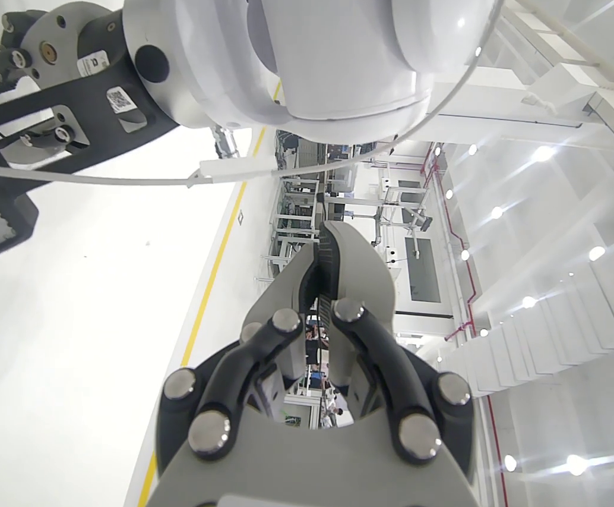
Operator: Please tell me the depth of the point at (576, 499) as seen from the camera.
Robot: Depth: 336.7 cm.
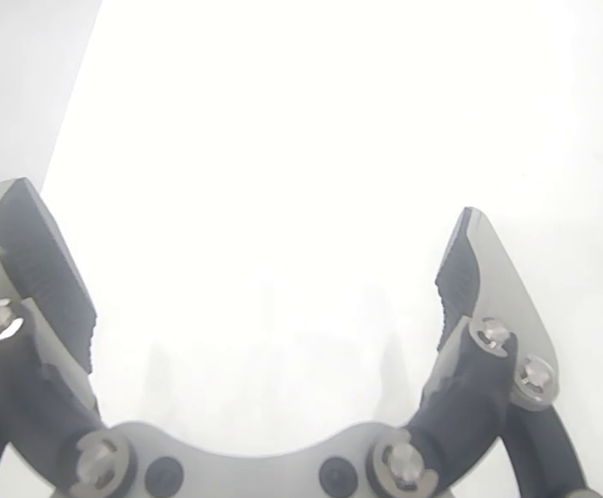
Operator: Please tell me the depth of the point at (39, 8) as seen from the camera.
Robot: Depth: 154.8 cm.
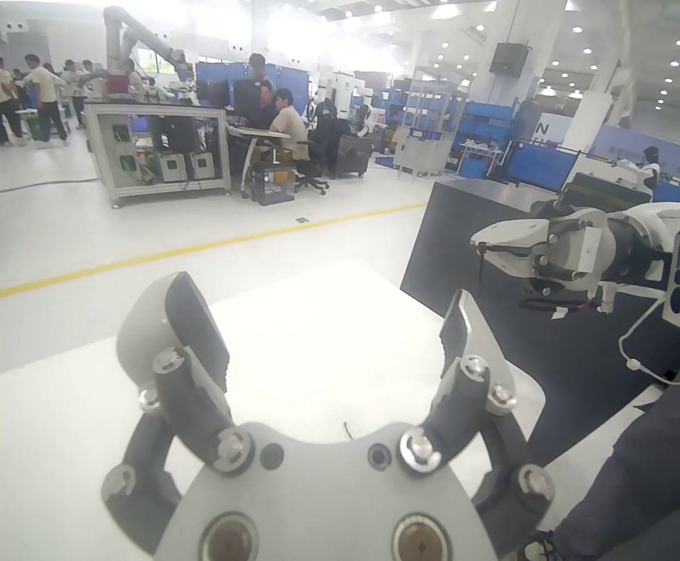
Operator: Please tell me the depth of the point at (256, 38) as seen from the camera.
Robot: Depth: 546.1 cm.
